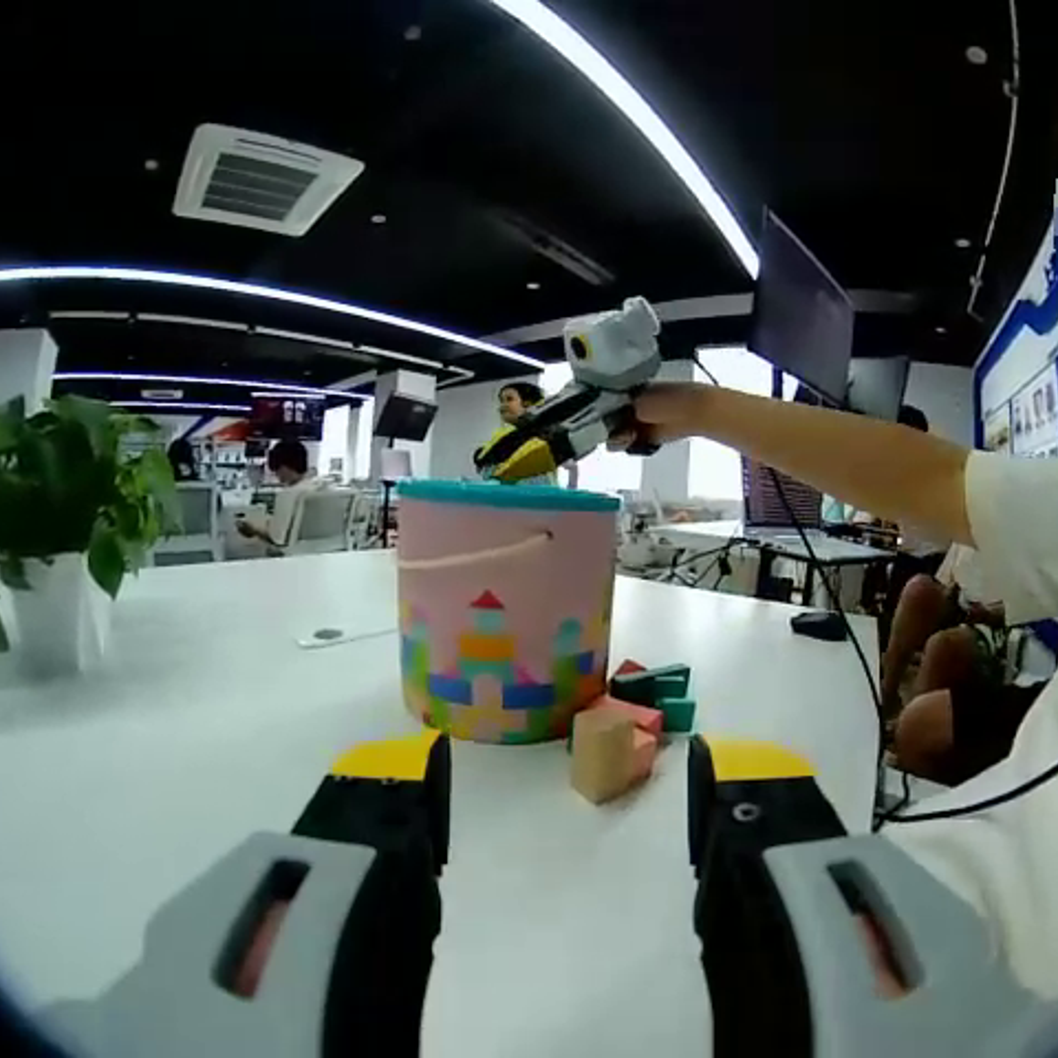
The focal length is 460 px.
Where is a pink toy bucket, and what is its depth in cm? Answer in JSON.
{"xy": [503, 611], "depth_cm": 33.1}
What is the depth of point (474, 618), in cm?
33.2
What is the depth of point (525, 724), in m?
0.345
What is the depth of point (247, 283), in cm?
275.3
